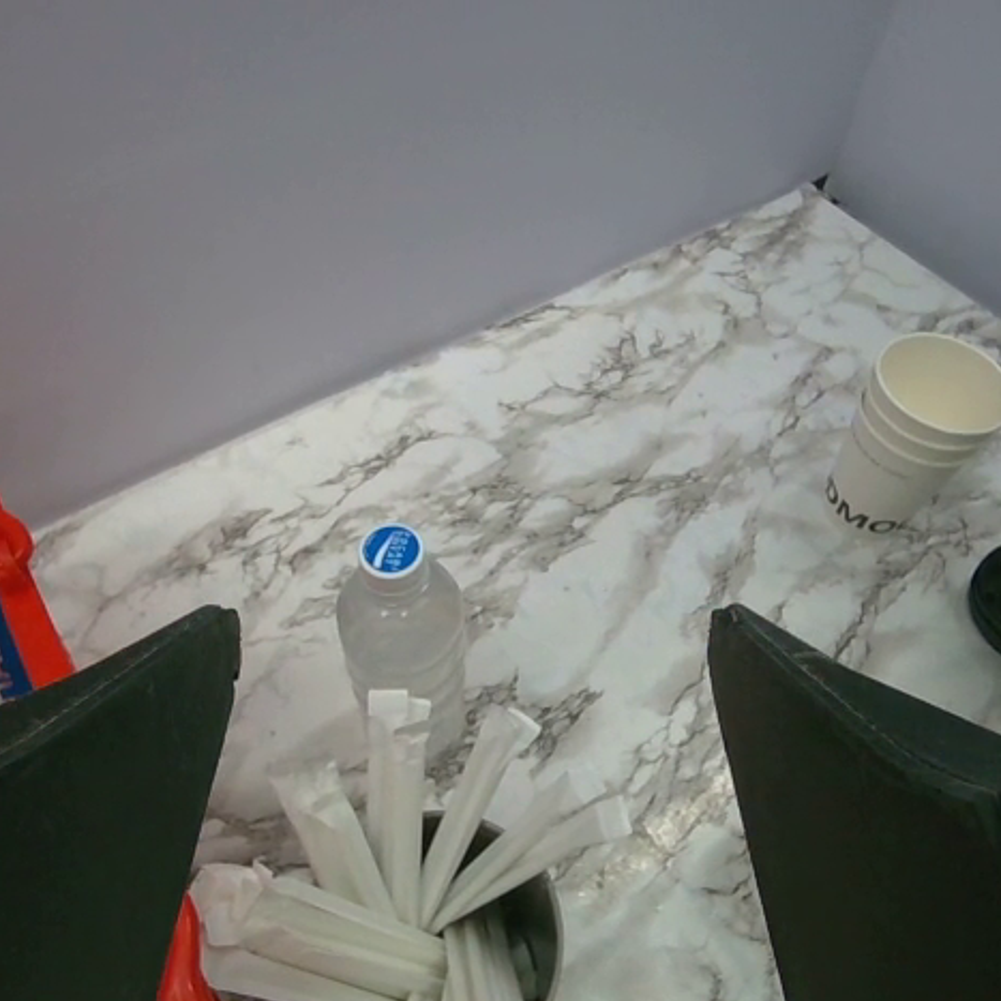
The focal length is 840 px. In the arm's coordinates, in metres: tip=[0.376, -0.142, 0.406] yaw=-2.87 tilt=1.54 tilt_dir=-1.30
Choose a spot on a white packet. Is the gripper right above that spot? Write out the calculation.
White packet: at (506, 734)
Where the gripper would land: (466, 947)
Gap right in the picture ≈ 0.014 m
Gap up in the picture ≈ 0.056 m
Picture right, in the arm's axes = (cos(yaw), sin(yaw)) = (cos(-2.87), sin(-2.87)) = (-0.963, -0.268)
Picture up, in the arm's axes = (-sin(yaw), cos(yaw)) = (0.268, -0.963)
Move = gap right × picture right + gap up × picture up = 0.014 × (-0.963, -0.268) + 0.056 × (0.268, -0.963) = (0.002, -0.058) m
Goal = tip + move = (0.376, -0.142) + (0.002, -0.058) = (0.378, -0.200) m
Length of the move = √(0.002² + (-0.058)²) = 0.058 m
Lined up (within 0.02 m)? 0.058 ≥ 0.02, so no
